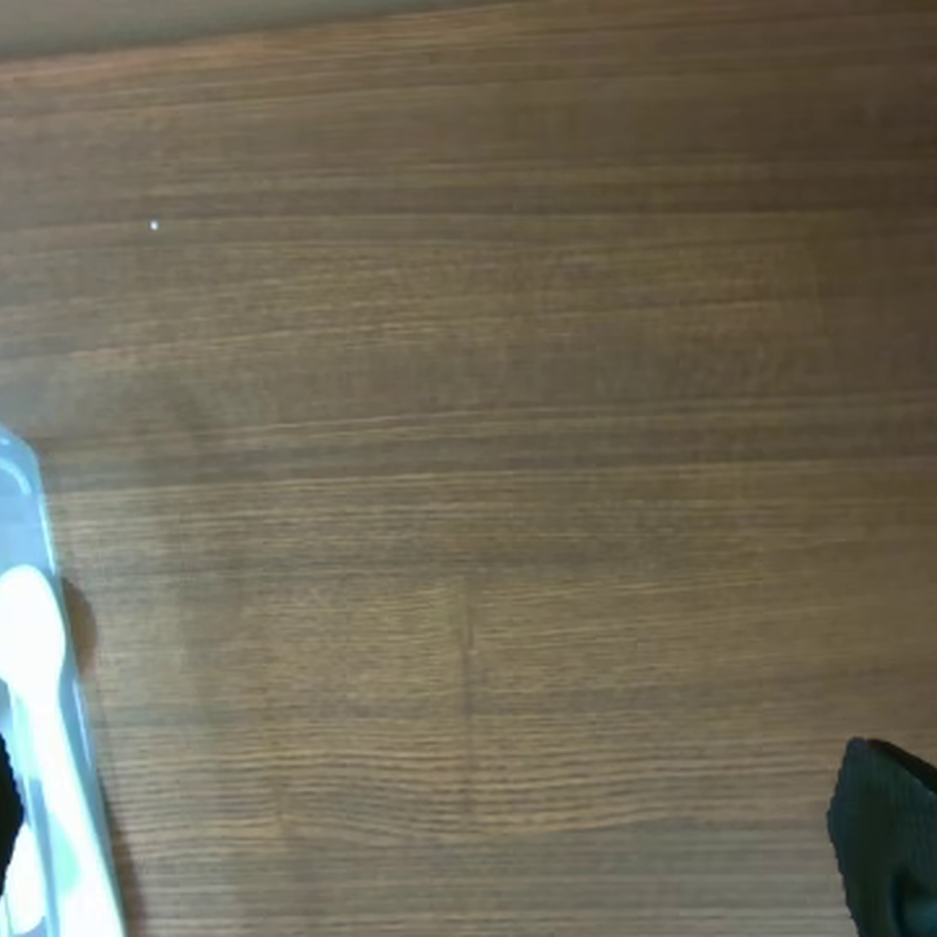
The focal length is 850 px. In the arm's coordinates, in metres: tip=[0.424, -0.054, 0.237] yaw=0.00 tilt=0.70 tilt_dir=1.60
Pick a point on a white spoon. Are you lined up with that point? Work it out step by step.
White spoon: pixel (22, 615)
Going straight down, the gripper lands at: (436, 723)
Gap right in the picture: about -0.168 m
Gap up in the picture: about 0.040 m
Picture right, in the arm's axes = (cos(yaw), sin(yaw)) = (cos(0.00), sin(0.00)) = (1.000, 0.000)
Picture up, in the arm's axes = (-sin(yaw), cos(yaw)) = (0.000, 1.000)
Move = gap right * picture right + gap up * picture up = -0.168 * (1.000, 0.000) + 0.040 * (0.000, 1.000) = (-0.168, 0.040) m
Goal = tip + move = (0.424, -0.054) + (-0.168, 0.040) = (0.256, -0.014) m
Length of the move = sqrt((-0.168)^2 + 0.040^2) = 0.173 m
Lined up (within 0.02 m)? 0.173 >= 0.02, so no
